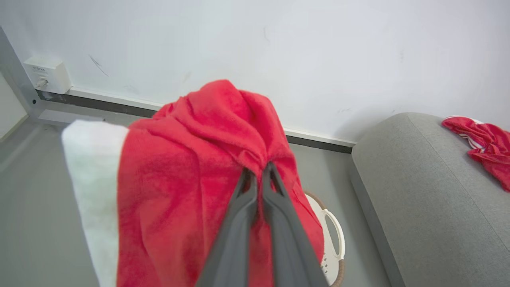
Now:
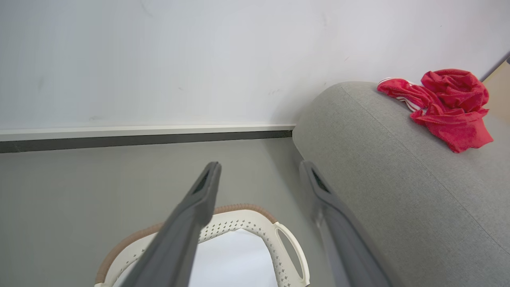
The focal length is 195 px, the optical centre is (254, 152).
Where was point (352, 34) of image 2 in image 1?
[428, 71]
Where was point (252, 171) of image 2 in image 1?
[308, 173]
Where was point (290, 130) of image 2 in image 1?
[350, 147]
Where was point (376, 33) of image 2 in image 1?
[454, 72]
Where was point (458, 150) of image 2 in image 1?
[509, 190]
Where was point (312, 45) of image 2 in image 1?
[386, 76]
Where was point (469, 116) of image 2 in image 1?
out of view
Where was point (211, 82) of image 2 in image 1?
[294, 95]
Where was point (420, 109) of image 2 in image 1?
[480, 147]
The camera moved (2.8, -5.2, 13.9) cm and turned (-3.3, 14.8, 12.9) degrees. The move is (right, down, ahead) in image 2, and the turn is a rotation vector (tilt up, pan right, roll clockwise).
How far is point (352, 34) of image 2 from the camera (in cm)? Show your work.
In image 1: (428, 71)
Lens distortion: too large to triangulate
Depth ≈ 57.0 cm
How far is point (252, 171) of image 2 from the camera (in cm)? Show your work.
In image 1: (308, 173)
Lens distortion: small
Without the rotation = (308, 173) rotated by (3.3, -14.8, -12.9) degrees = (259, 155)
Parallax in y = 155 - 171 = -16 px
Pixels from centre = 155 - 152 = 3 px
Depth = (focal length · move down - pixels from centre · move ahead) / parallax = (195 · (-5.2) - 3 · 13.9) / (-16) = (-1014 - 41.7) / (-16) = -1055.7 / (-16) = 66.0 cm
